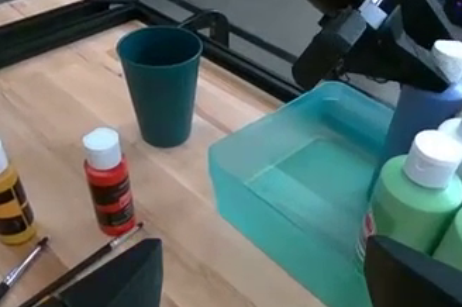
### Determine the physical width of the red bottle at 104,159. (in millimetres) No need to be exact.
roughly 31mm

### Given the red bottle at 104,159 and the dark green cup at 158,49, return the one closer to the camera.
the red bottle

